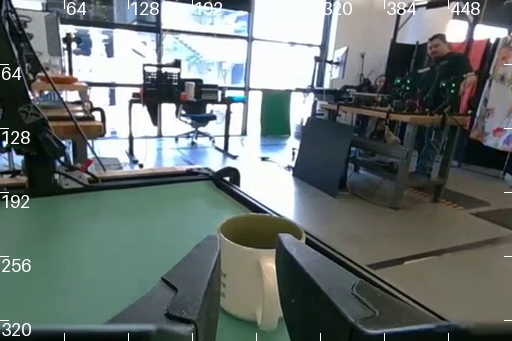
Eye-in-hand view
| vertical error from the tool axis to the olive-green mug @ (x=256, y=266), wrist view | 13.2 centimetres down |
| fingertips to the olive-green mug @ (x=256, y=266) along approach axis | 20.7 centimetres |
